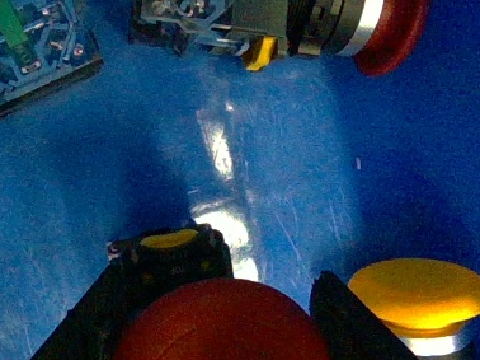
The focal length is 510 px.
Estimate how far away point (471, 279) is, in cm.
14.1
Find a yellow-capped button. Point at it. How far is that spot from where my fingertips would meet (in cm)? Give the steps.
Where the fingertips would meet: at (213, 279), depth ≈ 10.2 cm
Yellow-capped button: at (427, 299), depth ≈ 14.0 cm
Ahead = object depth - fingertip depth = 14.0 - 10.2 = 3.8 cm
Right of the fingertips ≈ 6.3 cm
Down from the fingertips ≈ 1.4 cm
Distance = √(ahead² + right² + down²) = √(3.8² + 6.3² + 1.4²) = 7.5 cm
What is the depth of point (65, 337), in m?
0.076
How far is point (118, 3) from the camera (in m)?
0.153
